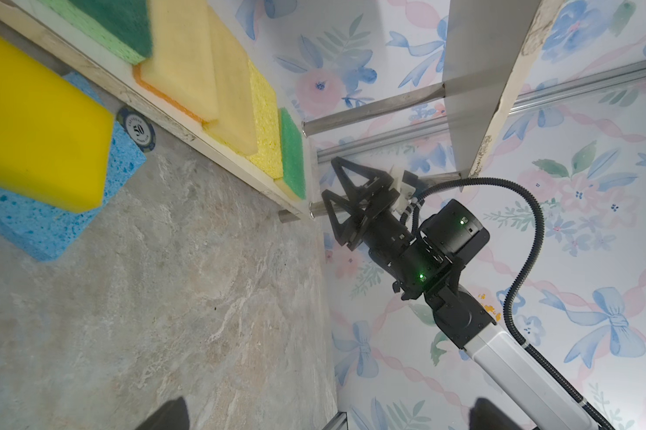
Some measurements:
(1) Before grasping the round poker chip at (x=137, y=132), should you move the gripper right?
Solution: no
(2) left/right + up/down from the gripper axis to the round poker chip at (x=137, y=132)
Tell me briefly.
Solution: You'd move 18.1 centimeters to the left and 5.4 centimeters up.
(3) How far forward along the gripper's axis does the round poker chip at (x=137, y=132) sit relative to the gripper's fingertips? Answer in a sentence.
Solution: In the gripper's forward direction, the gap from the tips to the round poker chip at (x=137, y=132) measures 24.2 centimeters.
